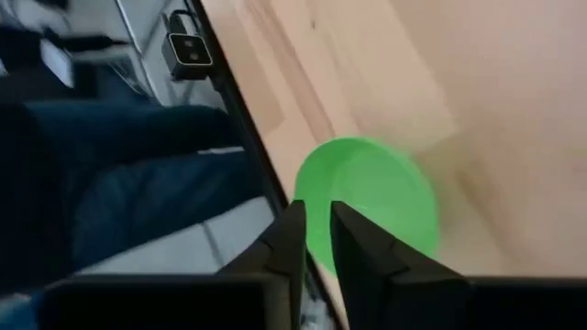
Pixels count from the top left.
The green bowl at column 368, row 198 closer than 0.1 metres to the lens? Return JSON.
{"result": false}

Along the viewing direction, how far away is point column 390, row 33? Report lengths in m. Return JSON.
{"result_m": 0.218}

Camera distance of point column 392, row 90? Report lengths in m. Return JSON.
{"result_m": 0.225}

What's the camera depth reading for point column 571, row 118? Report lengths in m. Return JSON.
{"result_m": 0.163}

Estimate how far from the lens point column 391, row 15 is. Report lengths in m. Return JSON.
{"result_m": 0.215}

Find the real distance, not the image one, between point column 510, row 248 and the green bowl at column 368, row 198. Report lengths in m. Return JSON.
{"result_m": 0.102}

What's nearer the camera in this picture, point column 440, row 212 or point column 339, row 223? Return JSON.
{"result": "point column 339, row 223"}

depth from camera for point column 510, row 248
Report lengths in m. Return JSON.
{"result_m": 0.193}

